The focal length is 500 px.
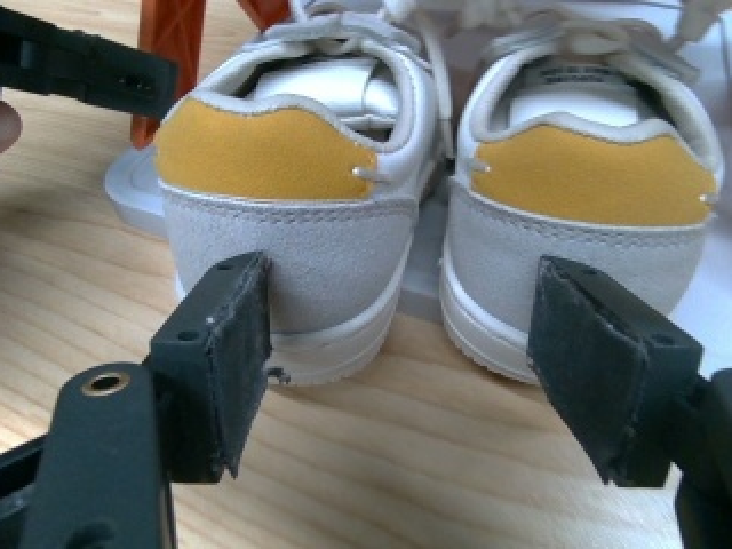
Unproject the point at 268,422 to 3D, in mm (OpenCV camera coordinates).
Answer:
(-28, 43, 143)

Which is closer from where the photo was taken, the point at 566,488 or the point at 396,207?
the point at 396,207

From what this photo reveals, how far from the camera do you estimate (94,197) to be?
0.203 meters

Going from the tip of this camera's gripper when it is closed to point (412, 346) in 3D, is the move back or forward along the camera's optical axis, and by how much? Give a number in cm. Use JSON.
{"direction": "forward", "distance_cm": 4.5}

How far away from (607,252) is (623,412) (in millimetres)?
38

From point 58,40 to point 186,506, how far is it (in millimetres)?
125

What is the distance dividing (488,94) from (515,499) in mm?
101

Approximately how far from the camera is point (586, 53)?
0.113m

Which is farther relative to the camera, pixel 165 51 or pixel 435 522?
pixel 165 51

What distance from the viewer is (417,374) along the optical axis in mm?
152

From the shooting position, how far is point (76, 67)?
0.135 metres

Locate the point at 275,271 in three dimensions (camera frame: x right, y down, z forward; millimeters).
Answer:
(-19, -1, 103)

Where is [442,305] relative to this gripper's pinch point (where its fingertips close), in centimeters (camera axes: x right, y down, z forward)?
(1.5, 0.1, 3.5)

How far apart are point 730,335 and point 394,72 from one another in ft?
0.404

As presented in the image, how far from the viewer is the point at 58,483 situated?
1.93 inches

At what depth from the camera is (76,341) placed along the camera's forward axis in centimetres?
16.0

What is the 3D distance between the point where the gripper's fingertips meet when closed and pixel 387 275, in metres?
0.009

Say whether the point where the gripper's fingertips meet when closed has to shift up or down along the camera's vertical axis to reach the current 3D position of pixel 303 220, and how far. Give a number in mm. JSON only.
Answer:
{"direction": "up", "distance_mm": 19}

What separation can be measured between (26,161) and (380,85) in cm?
18.3

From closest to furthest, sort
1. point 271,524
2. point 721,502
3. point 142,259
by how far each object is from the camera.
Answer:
point 721,502, point 271,524, point 142,259

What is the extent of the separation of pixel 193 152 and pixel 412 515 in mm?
102

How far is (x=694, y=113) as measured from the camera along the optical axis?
10.7cm

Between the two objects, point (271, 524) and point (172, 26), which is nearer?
point (271, 524)

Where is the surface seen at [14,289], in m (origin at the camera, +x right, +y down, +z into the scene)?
(-0.125, 0.005, 0.174)

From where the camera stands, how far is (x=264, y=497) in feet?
0.426

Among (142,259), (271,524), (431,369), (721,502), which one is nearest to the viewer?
(721,502)

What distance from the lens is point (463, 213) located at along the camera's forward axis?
0.113 metres
